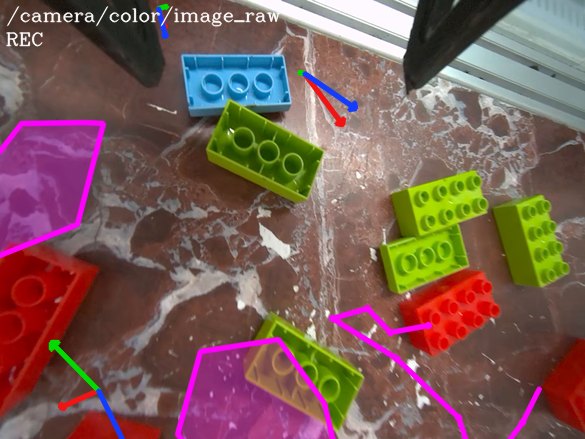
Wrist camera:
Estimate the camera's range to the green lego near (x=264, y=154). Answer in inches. Around 6.0 inches.
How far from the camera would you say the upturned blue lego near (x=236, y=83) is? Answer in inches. The depth is 6.2 inches.
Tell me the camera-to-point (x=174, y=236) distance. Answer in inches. The depth is 5.8 inches.
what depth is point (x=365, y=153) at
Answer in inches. Somewhere near 7.4 inches.
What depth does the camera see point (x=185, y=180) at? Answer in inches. Depth: 6.0 inches.
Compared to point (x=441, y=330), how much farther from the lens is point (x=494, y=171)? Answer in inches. Point (x=494, y=171) sits 1.9 inches further back.
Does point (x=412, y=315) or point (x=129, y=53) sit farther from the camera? Point (x=412, y=315), by depth.
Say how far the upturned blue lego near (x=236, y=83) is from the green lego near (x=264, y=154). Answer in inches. My estimate is 1.9 inches.
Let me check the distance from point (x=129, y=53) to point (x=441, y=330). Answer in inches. That's roughly 8.4 inches.
